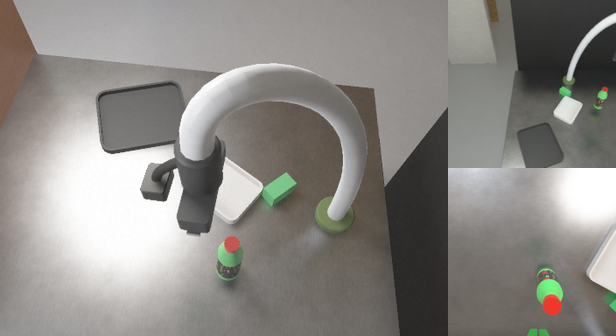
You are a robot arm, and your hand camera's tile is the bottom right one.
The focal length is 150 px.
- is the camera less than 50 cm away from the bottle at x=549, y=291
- yes
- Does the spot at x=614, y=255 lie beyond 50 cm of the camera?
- no
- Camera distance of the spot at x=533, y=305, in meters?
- 0.405 m
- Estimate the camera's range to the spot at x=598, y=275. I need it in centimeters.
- 38.6 cm
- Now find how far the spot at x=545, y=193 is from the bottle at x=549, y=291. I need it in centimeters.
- 24.6 cm
